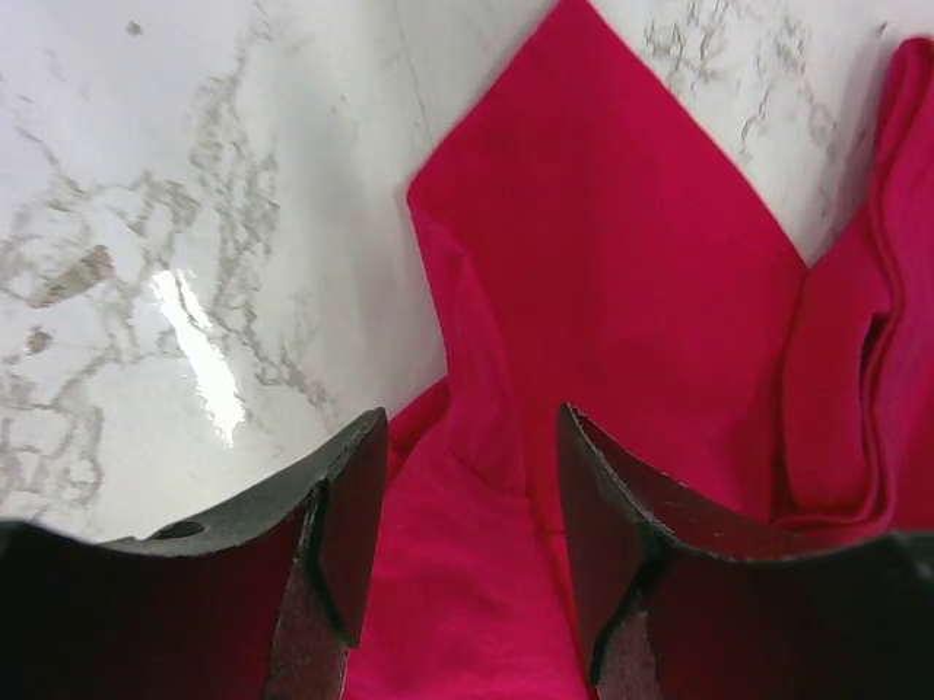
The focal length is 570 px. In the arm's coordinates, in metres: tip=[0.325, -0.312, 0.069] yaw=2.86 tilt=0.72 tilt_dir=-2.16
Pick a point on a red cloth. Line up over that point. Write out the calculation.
Red cloth: pixel (615, 276)
Spot straight below the gripper: (439, 386)
Gap right in the image ≈ 0.062 m
Gap up in the image ≈ 0.035 m
Image right, in the arm's axes = (cos(yaw), sin(yaw)) = (cos(2.86), sin(2.86)) = (-0.961, 0.278)
Image up, in the arm's axes = (-sin(yaw), cos(yaw)) = (-0.278, -0.961)
Move = gap right × image right + gap up × image up = 0.062 × (-0.961, 0.278) + 0.035 × (-0.278, -0.961) = (-0.069, -0.016) m
New position = tip + move = (0.325, -0.312) + (-0.069, -0.016) = (0.256, -0.328) m
Distance to move = √((-0.069)² + (-0.016)²) = 0.071 m
Lined up to begin with (within 0.02 m)? 0.071 ≥ 0.02, so no
